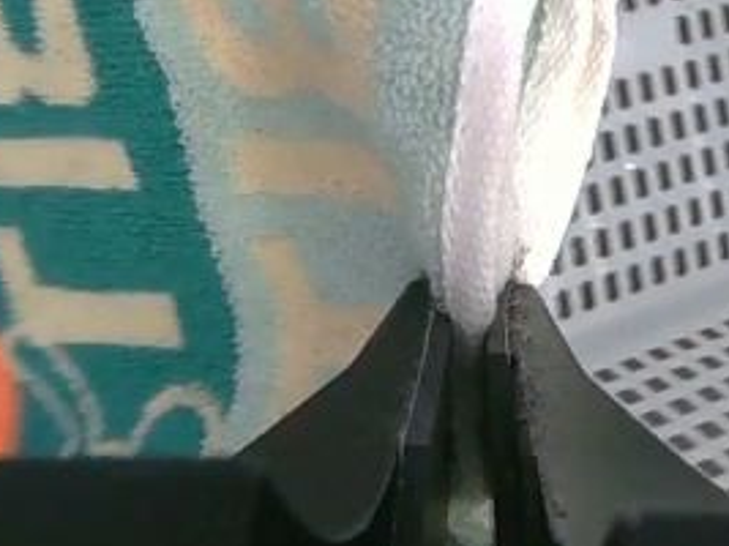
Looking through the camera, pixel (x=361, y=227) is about 0.153 m away.
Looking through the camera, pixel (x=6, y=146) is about 0.186 m away.
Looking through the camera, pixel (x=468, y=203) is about 0.126 m away.
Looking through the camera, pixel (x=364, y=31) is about 0.130 m away.
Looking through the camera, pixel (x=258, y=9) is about 0.143 m away.
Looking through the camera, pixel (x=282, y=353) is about 0.171 m away.
